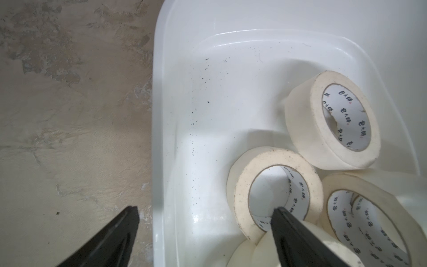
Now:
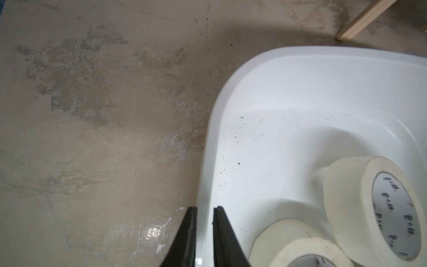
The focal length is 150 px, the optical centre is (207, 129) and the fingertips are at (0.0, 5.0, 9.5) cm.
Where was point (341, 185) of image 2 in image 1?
[296, 99]
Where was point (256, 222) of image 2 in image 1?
[230, 152]
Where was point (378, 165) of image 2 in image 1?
[330, 77]
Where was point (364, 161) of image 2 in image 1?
[316, 75]
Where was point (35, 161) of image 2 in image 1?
[17, 122]
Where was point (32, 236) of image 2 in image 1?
[26, 189]
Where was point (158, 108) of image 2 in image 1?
[126, 60]
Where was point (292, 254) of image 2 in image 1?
[258, 166]
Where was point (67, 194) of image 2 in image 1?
[52, 148]
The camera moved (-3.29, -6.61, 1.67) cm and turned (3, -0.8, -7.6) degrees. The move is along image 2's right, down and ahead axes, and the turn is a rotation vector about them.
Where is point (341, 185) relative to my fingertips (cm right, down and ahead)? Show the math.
Same point in image 1: (296, 99)
Lens distortion: small, but non-square pixels can throw off triangulation
Estimated depth ≈ 16.1 cm
Right of the camera ≈ 14.5 cm
Down from the camera ≈ 5.6 cm
Offset = (right, down, depth) - fingertips = (14.5, 5.6, 16.1) - (0.0, 5.0, 9.5) = (14.5, 0.6, 6.6) cm
Between the fingers? no
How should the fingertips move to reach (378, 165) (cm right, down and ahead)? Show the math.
Same point in image 1: (330, 77)
Lens distortion: small, but non-square pixels can throw off triangulation
Estimated depth ≈ 15.6 cm
Right of the camera ≈ 17.9 cm
Down from the camera ≈ 3.5 cm
Offset = (right, down, depth) - fingertips = (17.9, 3.5, 15.6) - (0.0, 5.0, 9.5) = (17.9, -1.5, 6.1) cm
Between the fingers? no
